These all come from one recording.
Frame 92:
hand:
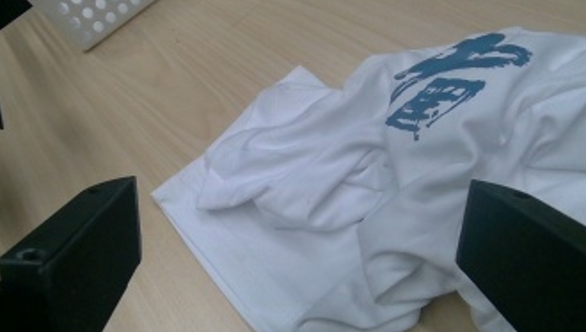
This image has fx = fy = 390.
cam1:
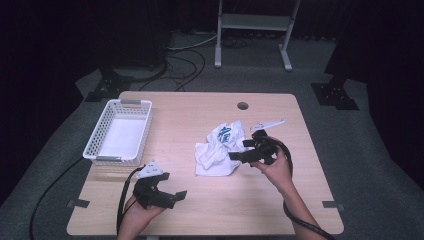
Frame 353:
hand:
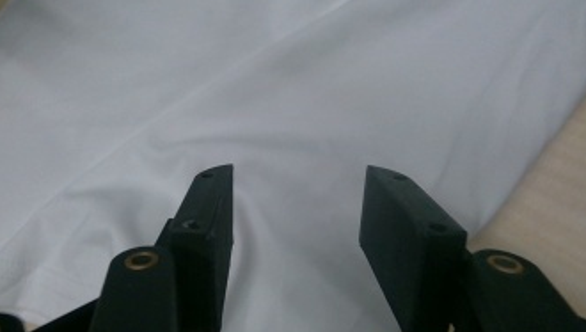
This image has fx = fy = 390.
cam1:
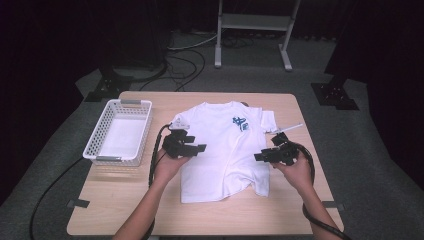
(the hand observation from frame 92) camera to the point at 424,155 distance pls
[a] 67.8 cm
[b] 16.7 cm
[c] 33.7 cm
b
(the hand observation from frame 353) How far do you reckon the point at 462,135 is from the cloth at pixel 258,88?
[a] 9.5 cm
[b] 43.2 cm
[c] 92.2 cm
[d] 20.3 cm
a
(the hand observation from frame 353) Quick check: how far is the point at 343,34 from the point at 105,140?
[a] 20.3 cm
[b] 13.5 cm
b
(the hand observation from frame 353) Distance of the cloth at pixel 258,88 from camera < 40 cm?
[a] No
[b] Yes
b
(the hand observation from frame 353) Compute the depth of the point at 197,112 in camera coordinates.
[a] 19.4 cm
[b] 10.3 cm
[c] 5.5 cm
a
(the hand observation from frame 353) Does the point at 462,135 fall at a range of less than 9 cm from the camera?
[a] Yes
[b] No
b
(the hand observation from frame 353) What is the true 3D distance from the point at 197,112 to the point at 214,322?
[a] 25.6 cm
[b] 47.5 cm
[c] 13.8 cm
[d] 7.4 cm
c
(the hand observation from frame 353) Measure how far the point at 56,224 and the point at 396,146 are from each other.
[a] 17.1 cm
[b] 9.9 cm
a
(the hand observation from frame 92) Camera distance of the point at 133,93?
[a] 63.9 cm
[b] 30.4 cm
b
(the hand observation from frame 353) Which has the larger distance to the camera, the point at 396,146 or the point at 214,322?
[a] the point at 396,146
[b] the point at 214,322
a
